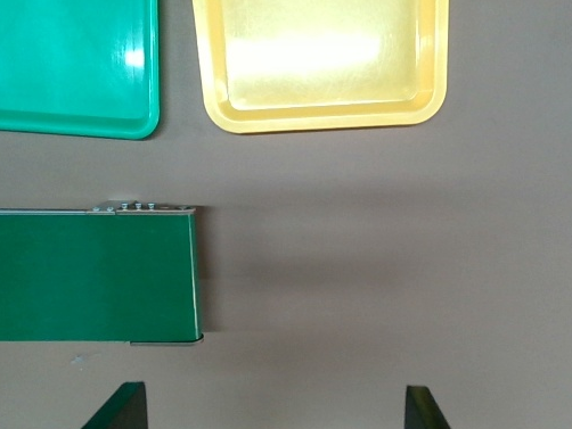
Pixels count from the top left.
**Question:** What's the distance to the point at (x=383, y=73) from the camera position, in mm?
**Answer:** about 500 millimeters

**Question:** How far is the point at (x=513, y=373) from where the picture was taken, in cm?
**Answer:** about 58 centimeters

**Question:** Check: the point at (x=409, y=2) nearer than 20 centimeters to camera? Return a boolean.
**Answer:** false

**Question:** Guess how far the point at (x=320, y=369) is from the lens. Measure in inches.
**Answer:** about 23 inches

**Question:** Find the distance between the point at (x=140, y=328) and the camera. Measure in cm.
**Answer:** about 51 centimeters

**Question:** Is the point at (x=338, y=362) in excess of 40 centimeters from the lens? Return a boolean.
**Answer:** true

